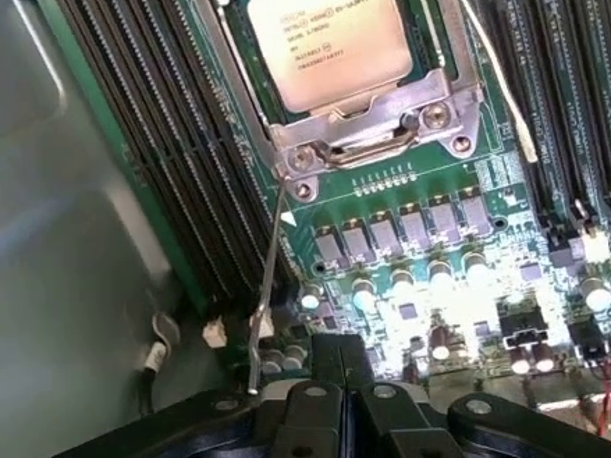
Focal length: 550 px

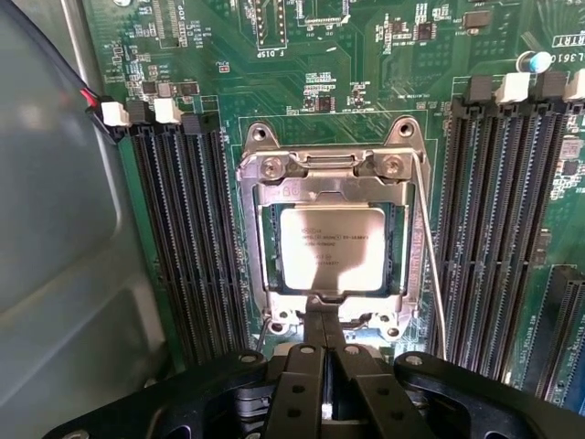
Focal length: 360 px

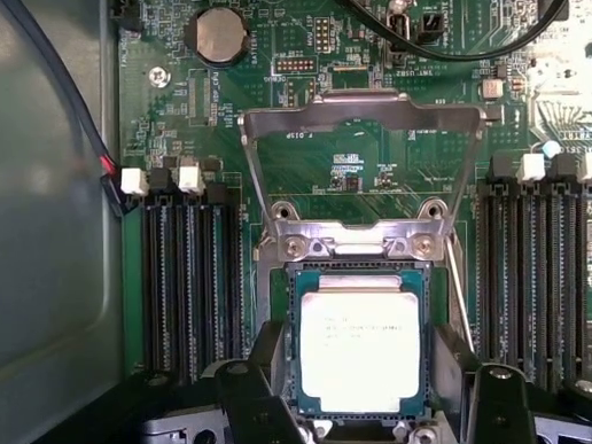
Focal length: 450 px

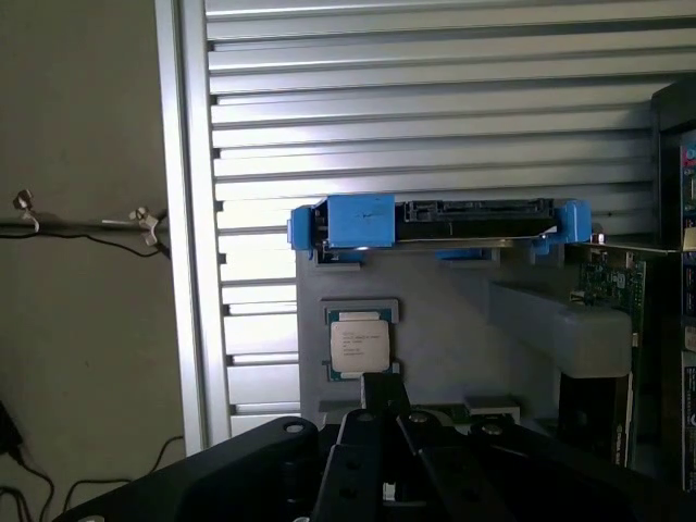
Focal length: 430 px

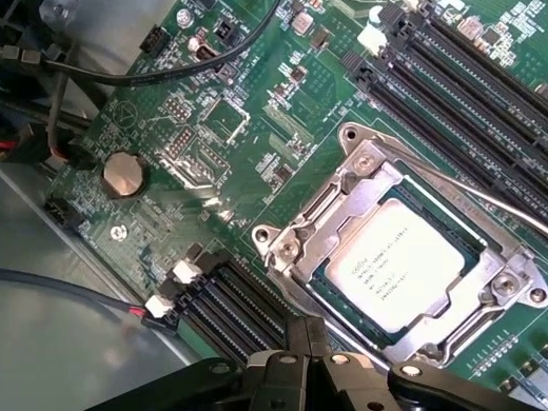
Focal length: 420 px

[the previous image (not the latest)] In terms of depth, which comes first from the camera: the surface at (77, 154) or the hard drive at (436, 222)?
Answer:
hard drive at (436, 222)
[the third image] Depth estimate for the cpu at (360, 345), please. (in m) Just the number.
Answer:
0.161
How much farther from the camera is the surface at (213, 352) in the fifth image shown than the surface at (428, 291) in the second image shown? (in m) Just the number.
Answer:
0.029
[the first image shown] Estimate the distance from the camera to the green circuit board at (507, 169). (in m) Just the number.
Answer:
0.180
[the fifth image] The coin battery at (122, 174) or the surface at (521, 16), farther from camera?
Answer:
coin battery at (122, 174)
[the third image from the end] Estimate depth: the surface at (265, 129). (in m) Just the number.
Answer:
0.117
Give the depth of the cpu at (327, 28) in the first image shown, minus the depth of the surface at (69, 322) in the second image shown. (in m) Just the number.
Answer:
0.029
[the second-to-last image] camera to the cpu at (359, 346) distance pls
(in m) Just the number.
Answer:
0.306
